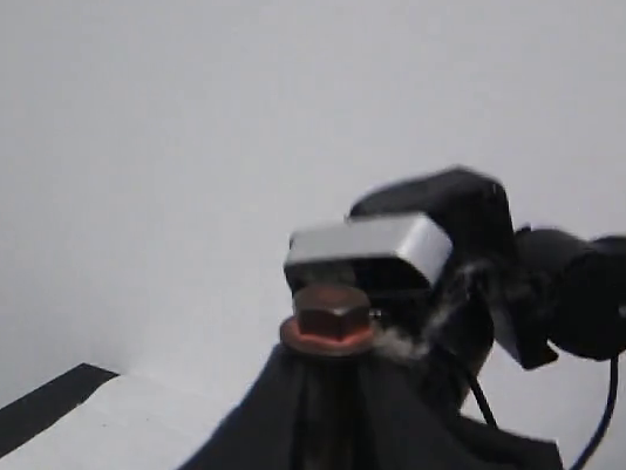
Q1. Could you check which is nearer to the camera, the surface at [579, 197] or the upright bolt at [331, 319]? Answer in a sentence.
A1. For the surface at [579, 197] versus the upright bolt at [331, 319], closer to the camera is the upright bolt at [331, 319].

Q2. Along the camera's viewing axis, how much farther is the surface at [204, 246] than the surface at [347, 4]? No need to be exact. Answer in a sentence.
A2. With the surface at [347, 4] set to zero depth, the surface at [204, 246] sits at 16 cm.

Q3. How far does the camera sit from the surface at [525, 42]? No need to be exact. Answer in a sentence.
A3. The z-distance from the camera to the surface at [525, 42] is 53 cm.

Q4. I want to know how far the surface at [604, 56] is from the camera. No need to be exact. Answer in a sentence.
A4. Along the camera's viewing axis, the surface at [604, 56] is 51 cm out.

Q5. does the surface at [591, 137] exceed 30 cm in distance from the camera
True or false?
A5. True.

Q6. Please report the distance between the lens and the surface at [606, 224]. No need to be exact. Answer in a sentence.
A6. Seen from the camera, the surface at [606, 224] lies at a depth of 55 cm.

